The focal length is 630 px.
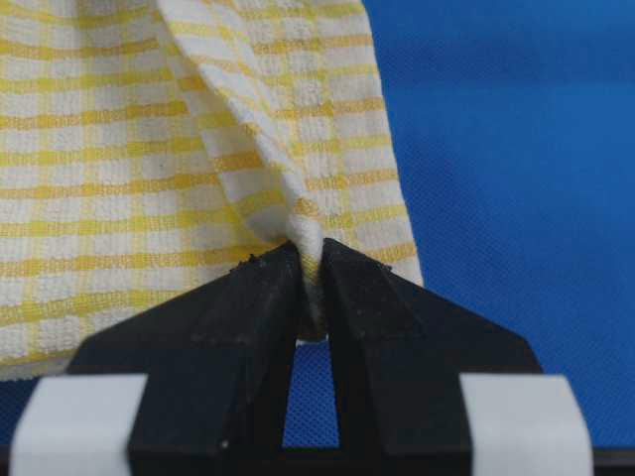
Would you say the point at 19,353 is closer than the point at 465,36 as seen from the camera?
Yes

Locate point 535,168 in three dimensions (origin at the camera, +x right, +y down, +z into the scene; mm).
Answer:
(79, -23, 220)

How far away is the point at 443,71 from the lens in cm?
22.8

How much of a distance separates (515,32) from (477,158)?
5.4 centimetres

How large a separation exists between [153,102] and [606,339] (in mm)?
164

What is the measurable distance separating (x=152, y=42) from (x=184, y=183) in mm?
46

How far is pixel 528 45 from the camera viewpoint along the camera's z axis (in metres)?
0.234

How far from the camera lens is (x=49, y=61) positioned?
197mm

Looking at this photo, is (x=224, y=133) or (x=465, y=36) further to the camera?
(x=465, y=36)

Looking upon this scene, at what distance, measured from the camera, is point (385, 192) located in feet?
0.640

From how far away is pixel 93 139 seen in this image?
0.639 ft

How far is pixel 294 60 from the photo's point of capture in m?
0.207

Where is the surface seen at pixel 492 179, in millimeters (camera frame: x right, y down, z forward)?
(64, -19, 218)

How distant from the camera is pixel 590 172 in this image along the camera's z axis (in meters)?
0.222

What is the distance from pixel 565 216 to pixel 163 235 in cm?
13.4

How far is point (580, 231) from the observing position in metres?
0.215

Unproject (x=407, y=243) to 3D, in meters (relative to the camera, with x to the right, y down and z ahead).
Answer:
(0.030, 0.003, 0.191)

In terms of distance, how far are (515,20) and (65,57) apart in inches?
6.30

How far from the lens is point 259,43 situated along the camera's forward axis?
0.676 ft

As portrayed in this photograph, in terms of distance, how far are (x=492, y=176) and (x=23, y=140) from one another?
153 millimetres
